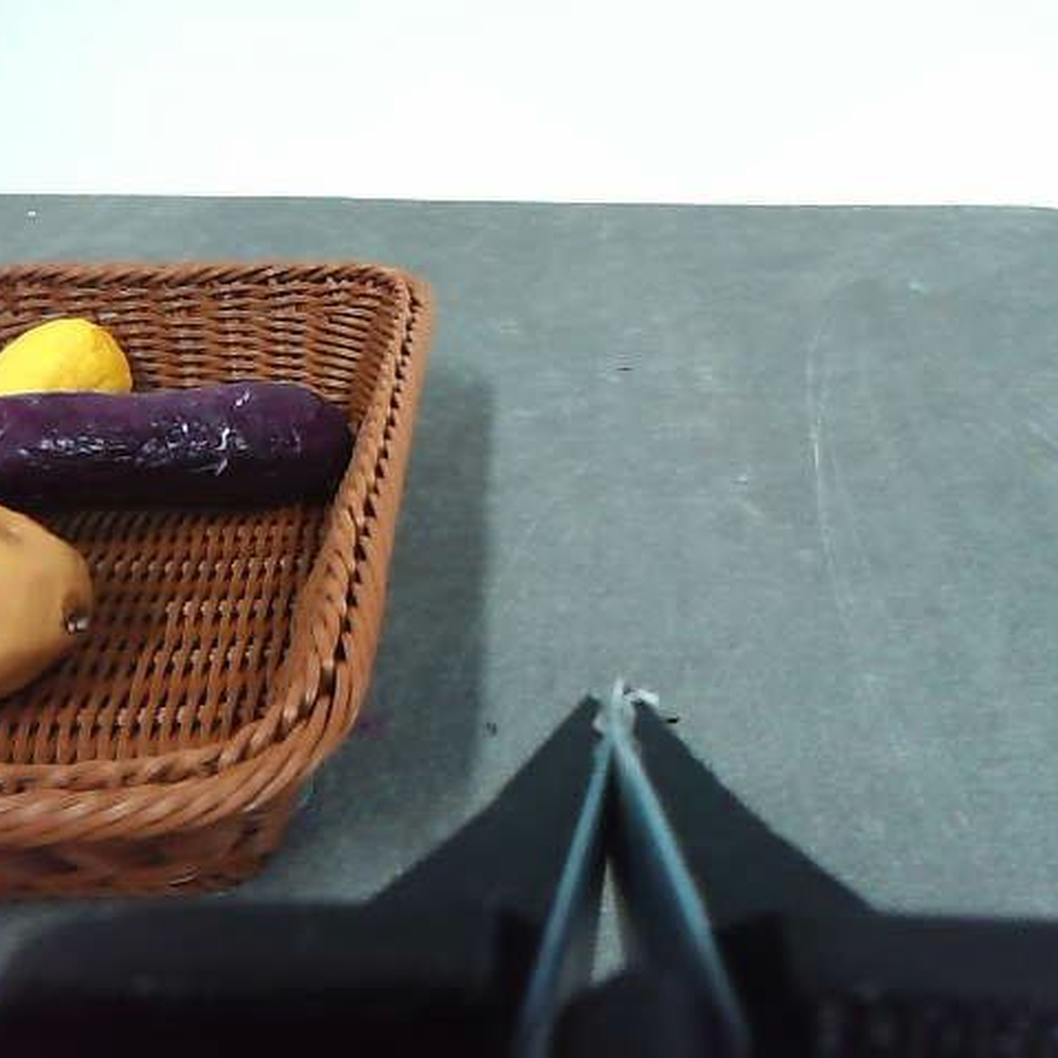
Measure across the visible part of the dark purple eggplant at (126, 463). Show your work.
Physical size ≈ 3.5 cm
Edges: (126, 394), (127, 505)
Apparent size = √((127 - 126)² + (505 - 394)²) = 111 px
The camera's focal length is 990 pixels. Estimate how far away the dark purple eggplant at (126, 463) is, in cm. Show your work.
Distance = focal length × physical size / apparent size = 990 × 3.5 / 111 = 31.2 cm
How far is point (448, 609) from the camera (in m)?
0.329
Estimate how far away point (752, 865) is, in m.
0.086
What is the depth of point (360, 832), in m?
0.254
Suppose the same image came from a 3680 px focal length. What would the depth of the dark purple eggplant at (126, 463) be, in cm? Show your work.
Distance = focal length × physical size / apparent size = 3680 × 3.5 / 111 = 116.0 cm
